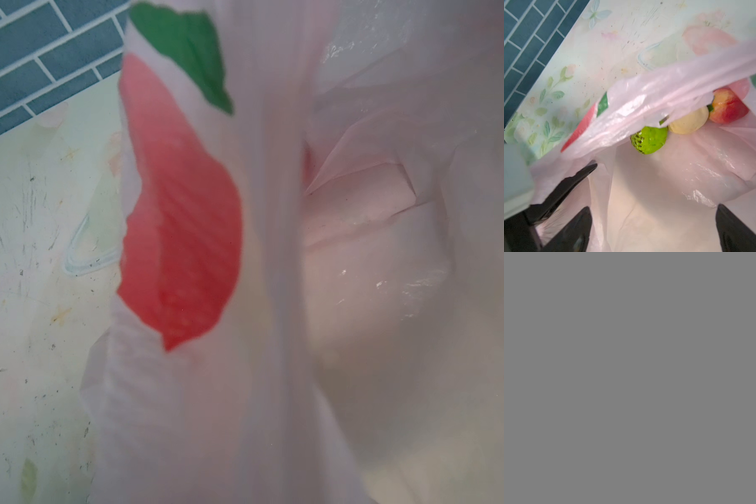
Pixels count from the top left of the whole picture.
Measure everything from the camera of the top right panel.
Q: Distance and direction, both horizontal and vertical, from the gripper's aim to the red apple located at x=729, y=106 in cm? Just the number. Count left and down as positive.
A: (-13.1, -1.7)
Q: From the fingertips, how far forward (along the gripper axis) is the bumpy green fruit located at x=649, y=139 in cm? Just the number.
A: 16.1
Q: Which way is the cream fruit located at x=689, y=122 from the gripper, left or right?
A: right
Q: How far off is the cream fruit located at x=689, y=122 from whoever took this picture in cm? Just the number.
A: 24.1
Q: How far in the gripper's pointing direction does the red apple located at x=729, y=106 lie beyond the fingertips in cm? Just the number.
A: 16.0
